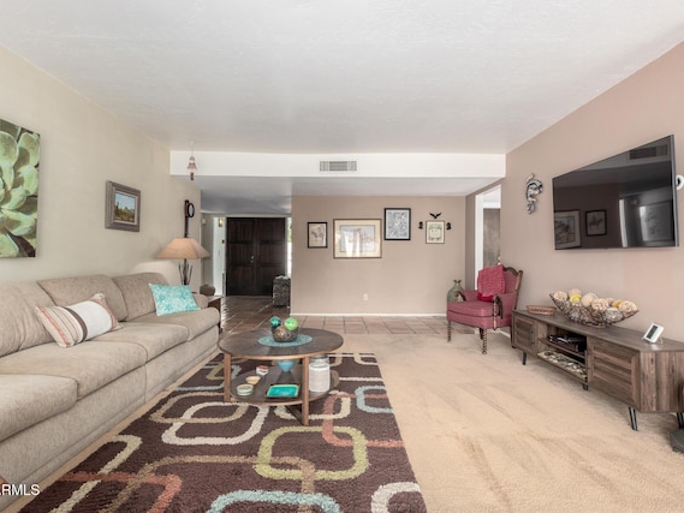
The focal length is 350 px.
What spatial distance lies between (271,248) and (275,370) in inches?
260

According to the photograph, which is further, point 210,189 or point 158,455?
point 210,189

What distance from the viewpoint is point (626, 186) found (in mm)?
2551

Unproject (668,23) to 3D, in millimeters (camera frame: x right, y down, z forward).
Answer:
(1910, -1363, 2056)

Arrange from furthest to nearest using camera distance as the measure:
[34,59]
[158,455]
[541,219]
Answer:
[541,219] → [34,59] → [158,455]

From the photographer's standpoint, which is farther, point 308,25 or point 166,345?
point 166,345

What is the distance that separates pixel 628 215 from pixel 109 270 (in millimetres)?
4478

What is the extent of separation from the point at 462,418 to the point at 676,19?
8.80 feet

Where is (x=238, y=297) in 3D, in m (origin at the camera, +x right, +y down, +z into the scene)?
(-2.65, 1.05, 8.91)

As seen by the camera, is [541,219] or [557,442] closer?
[557,442]

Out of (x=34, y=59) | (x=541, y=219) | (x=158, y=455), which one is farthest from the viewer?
(x=541, y=219)

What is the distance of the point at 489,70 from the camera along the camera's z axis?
8.43 ft

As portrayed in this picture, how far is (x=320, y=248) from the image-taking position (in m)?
6.33

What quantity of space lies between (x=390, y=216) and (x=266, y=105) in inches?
142

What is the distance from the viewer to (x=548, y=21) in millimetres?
2028

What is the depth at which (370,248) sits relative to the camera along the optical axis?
6349mm

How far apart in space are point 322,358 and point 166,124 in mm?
2953

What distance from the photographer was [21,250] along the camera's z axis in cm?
241

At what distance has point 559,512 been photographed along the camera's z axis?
1.44m

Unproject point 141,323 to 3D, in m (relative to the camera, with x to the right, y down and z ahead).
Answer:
(-1.70, 0.57, 2.93)

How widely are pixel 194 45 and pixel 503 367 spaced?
368 centimetres

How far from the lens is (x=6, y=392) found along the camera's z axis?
147 cm

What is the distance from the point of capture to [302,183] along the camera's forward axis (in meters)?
5.17
